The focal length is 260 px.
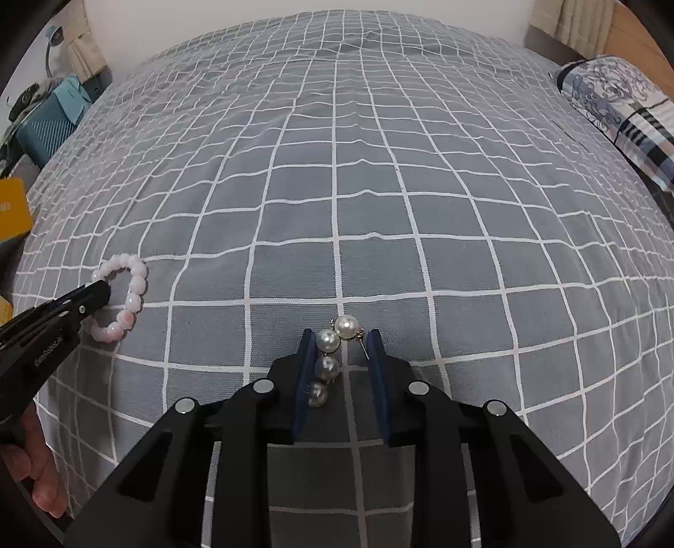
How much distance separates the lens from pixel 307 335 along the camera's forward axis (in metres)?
0.108

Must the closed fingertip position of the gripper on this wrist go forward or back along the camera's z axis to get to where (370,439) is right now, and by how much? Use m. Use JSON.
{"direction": "back", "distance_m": 0.031}

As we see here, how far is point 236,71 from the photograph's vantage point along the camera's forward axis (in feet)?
1.280

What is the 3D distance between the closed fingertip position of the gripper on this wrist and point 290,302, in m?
0.036

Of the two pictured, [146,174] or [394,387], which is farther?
[146,174]

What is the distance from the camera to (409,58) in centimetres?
40.1

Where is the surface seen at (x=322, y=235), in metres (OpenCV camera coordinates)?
(-0.013, -0.023, 0.152)

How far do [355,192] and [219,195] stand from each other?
103 mm

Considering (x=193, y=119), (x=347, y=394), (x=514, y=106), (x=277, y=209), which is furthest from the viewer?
(x=514, y=106)

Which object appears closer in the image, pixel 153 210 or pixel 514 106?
pixel 153 210

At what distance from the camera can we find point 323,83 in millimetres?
313

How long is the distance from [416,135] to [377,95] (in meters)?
0.120

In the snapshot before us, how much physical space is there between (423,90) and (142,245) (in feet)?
1.294

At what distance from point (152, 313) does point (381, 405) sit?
0.455 feet

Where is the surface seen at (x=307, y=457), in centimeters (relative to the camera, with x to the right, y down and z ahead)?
(-1.7, 8.2, 9.5)

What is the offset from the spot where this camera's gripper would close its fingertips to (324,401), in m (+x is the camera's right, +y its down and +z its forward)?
(-0.010, 0.021, -0.022)

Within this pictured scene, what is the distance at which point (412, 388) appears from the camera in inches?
2.95

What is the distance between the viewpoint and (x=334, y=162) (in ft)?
0.621

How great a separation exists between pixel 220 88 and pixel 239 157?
309mm

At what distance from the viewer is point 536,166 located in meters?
0.200

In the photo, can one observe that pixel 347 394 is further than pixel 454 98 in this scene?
No

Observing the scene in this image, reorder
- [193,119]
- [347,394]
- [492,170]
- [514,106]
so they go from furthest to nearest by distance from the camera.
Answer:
[514,106] → [193,119] → [492,170] → [347,394]

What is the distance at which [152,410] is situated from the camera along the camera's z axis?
99 millimetres

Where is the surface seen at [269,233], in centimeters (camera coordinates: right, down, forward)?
(-4.6, -2.5, 15.4)

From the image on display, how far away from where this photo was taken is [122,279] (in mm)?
137

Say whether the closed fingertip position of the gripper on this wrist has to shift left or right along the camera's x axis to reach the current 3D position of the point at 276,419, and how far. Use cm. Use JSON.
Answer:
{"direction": "left", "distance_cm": 2.1}

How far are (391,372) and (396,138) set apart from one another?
21.3cm
